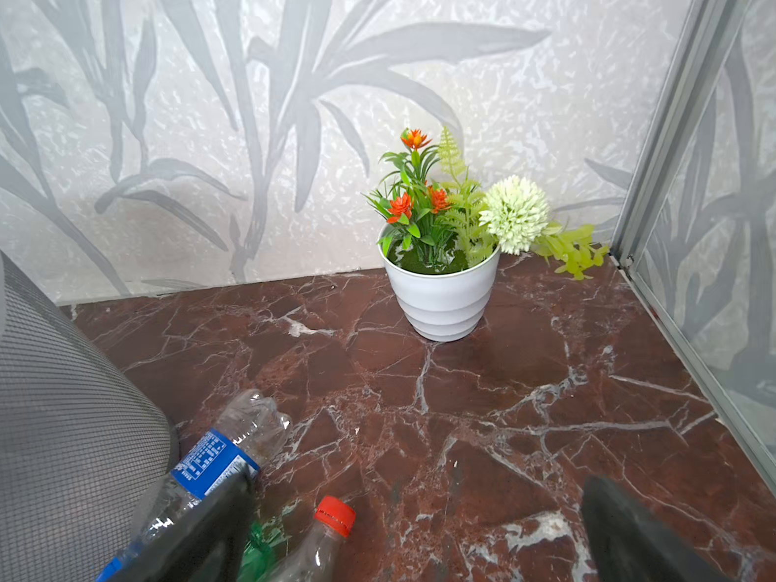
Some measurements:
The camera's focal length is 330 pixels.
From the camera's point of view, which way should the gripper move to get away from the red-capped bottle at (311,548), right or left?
Right.
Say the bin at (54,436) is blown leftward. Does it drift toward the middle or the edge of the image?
The edge.
